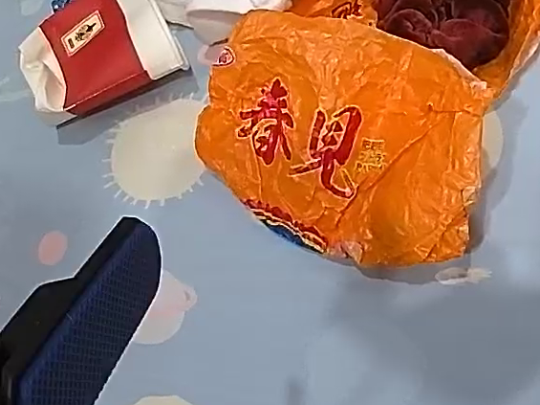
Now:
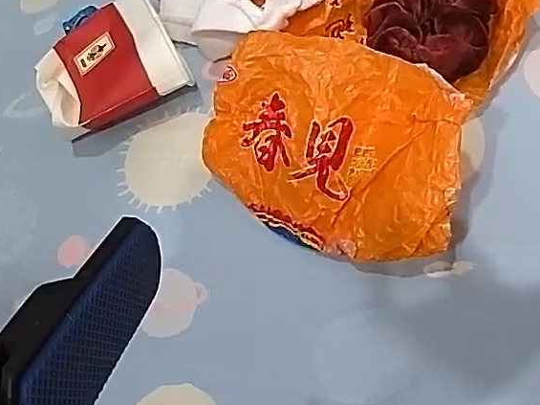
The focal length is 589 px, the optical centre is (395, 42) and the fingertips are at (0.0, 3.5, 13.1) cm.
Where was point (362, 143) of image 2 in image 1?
[371, 135]
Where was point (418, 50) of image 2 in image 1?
[433, 35]
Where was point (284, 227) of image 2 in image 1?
[283, 226]
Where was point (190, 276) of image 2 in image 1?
[179, 278]
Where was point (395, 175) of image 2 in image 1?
[406, 171]
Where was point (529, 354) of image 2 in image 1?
out of view
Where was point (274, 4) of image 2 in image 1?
out of view
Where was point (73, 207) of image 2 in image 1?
[54, 199]
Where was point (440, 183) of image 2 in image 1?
[457, 181]
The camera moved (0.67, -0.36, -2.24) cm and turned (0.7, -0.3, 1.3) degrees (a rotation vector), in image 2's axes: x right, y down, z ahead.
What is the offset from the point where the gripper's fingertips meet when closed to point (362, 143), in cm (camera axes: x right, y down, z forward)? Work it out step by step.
In image 1: (371, 135)
Lens distortion: small
Corrected for the turn = (371, 135) rotated by (-0.7, 0.3, -1.3) degrees = (376, 143)
Disparity in x = 376 - 362 = 14 px
Pixels from centre = 376 - 395 = -19 px
Depth = (focal length * move right - pixels from centre * move ahead) / disparity = (589 * 0.67 - (-19) * (-2.24)) / 14 = (394.63 - 42.56) / 14 = 352.07 / 14 = 25.1 cm
Right of the camera = (x - centre x) * depth / focal length = (362 - 395) * 25.1 / 589 = -1.4 cm
Down from the camera = (y - centre y) * depth / focal length = (143 - 42) * 25.1 / 589 = 4.3 cm
Offset = (right, down, depth) - fingertips = (-1.4, 4.3, 25.1) - (0.0, 3.5, 13.1) = (-1.4, 0.8, 12.0) cm
Between the fingers? no
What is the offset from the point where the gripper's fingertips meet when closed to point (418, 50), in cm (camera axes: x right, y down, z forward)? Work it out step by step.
In image 1: (433, 35)
Lens distortion: small
Corrected for the turn = (433, 35) rotated by (-0.7, 0.3, -1.3) degrees = (436, 41)
Disparity in x = 436 - 418 = 18 px
Pixels from centre = 436 - 395 = 41 px
Depth = (focal length * move right - pixels from centre * move ahead) / disparity = (589 * 0.67 - 41 * (-2.24)) / 18 = (394.63 - (-91.84)) / 18 = 486.47 / 18 = 27.0 cm
Right of the camera = (x - centre x) * depth / focal length = (418 - 395) * 27.0 / 589 = 1.1 cm
Down from the camera = (y - centre y) * depth / focal length = (50 - 42) * 27.0 / 589 = 0.4 cm
Offset = (right, down, depth) - fingertips = (1.1, 0.4, 27.0) - (0.0, 3.5, 13.1) = (1.1, -3.1, 13.9) cm
Between the fingers? no
